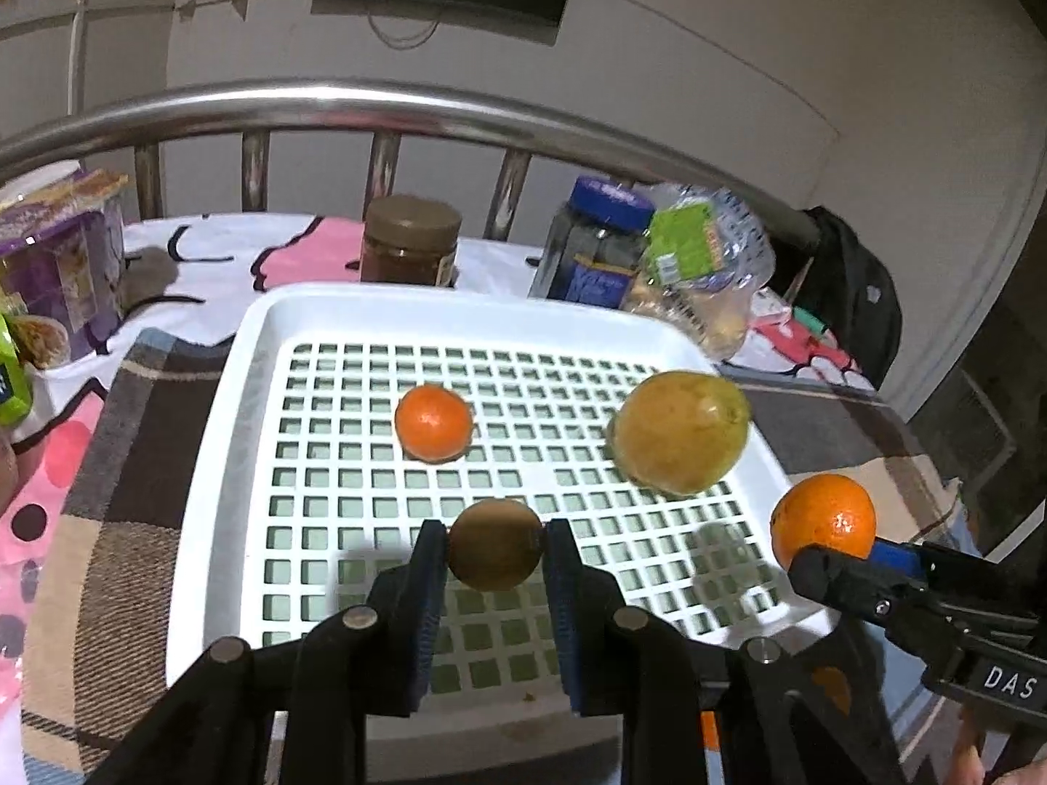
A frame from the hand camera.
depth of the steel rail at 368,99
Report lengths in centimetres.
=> 34.7
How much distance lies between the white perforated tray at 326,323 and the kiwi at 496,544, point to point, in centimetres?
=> 20.5
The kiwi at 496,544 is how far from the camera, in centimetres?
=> 10.8
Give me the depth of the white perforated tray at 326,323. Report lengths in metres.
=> 0.260
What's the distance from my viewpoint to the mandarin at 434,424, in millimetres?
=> 199
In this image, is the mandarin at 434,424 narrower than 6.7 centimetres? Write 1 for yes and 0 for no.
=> 1
